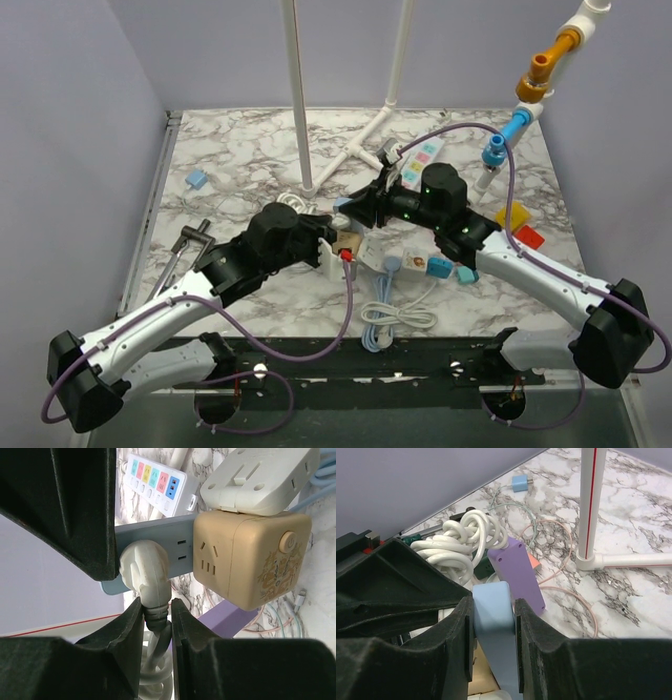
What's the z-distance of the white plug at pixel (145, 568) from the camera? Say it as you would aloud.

one hundred twenty-one millimetres

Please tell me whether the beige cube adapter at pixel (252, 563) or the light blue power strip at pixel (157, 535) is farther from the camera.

the light blue power strip

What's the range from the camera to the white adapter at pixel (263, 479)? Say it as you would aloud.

one hundred sixteen millimetres

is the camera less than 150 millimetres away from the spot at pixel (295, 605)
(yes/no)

no

